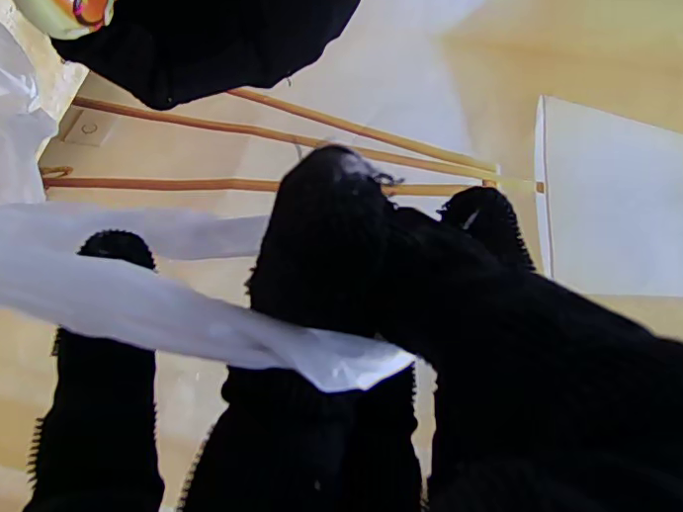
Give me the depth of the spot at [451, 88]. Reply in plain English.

Its depth is about 50.8 centimetres.

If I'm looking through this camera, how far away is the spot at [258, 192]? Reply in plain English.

It's roughly 48.8 centimetres from the lens.

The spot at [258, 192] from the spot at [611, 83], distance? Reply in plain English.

About 35.8 centimetres.

